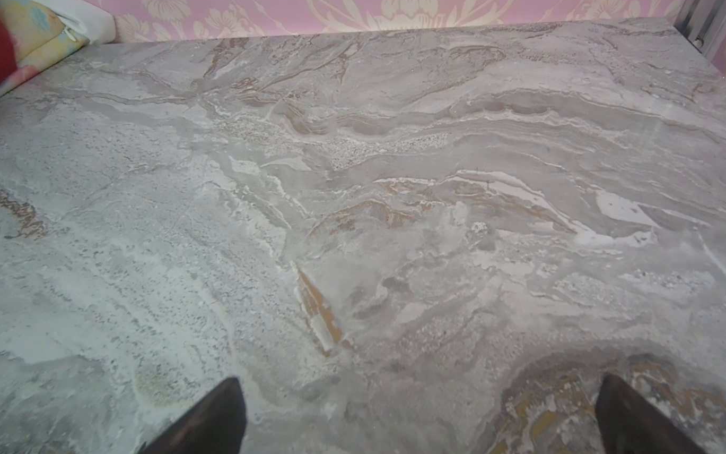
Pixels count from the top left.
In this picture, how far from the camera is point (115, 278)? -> Depth: 23.5 centimeters.
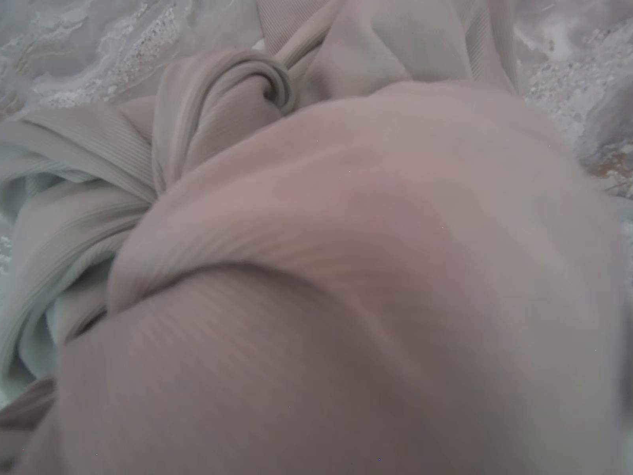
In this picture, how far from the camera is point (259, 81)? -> Depth: 9.5 centimeters.
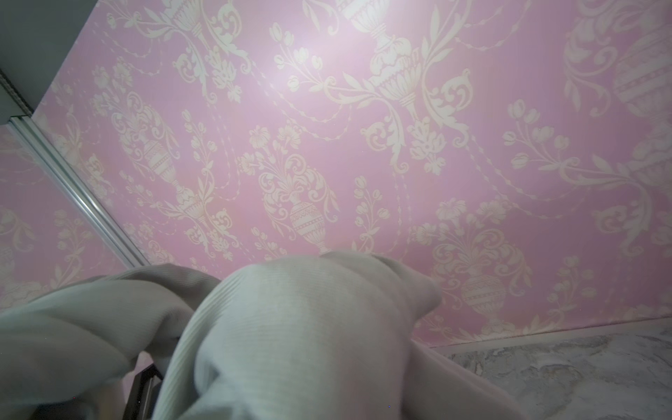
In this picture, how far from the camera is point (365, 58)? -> Depth: 37.2 centimeters.
